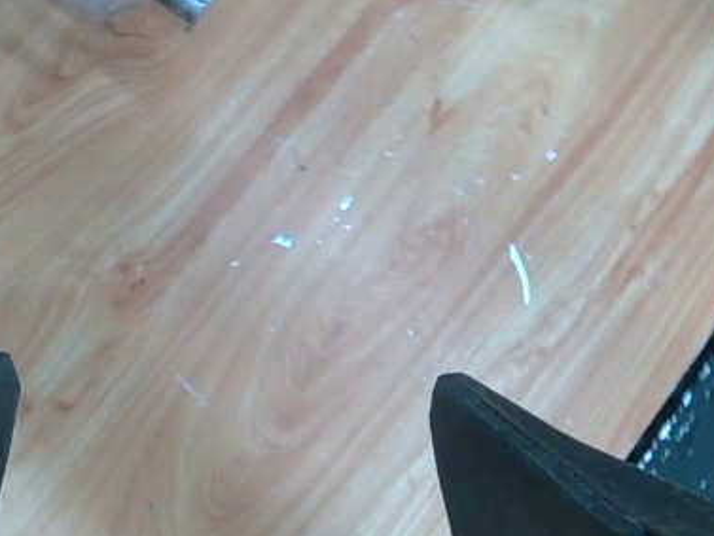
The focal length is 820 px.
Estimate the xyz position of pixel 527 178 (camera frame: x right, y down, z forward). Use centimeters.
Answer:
(9.4, -5.1, 48.9)

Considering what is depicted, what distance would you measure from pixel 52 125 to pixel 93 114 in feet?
0.075

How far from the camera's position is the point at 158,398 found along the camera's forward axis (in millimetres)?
415

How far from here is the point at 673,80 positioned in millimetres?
523

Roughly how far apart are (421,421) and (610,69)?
0.781 ft

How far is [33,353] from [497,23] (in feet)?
1.058

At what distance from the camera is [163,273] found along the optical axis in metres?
0.424

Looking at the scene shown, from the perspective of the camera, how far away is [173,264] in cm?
42.6

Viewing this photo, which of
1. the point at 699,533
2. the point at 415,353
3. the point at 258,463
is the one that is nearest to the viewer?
the point at 699,533

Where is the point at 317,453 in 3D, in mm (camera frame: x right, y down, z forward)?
(-22, 98, 435)

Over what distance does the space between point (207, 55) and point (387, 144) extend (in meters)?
0.112

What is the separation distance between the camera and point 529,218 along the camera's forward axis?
19.14 inches

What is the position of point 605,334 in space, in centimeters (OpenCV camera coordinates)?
(13.7, 3.8, 49.0)

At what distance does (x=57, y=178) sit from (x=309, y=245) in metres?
0.140

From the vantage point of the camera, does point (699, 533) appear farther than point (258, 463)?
No

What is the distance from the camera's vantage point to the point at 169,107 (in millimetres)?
436

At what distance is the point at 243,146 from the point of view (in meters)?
0.445

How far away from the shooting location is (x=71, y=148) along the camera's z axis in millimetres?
418

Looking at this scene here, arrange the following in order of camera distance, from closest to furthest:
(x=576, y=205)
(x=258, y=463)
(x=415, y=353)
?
(x=258, y=463) < (x=415, y=353) < (x=576, y=205)

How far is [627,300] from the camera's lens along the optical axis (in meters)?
0.496

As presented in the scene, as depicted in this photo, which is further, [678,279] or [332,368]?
[678,279]

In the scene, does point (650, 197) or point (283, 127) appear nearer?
point (283, 127)

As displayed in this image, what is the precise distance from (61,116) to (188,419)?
0.175m
